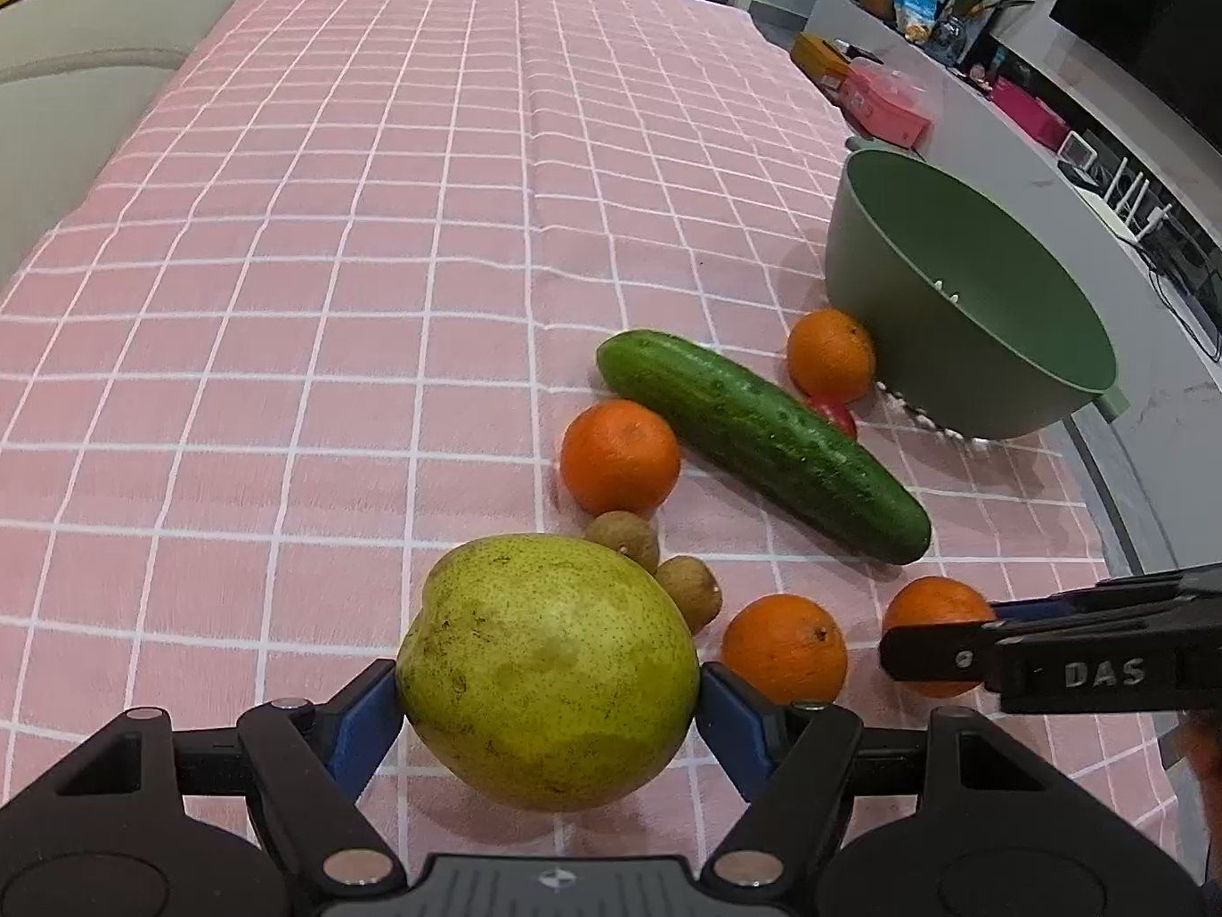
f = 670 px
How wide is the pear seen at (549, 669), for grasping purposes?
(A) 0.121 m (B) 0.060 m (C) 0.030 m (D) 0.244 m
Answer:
B
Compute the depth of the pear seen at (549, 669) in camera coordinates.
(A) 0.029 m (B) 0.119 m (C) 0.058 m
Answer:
B
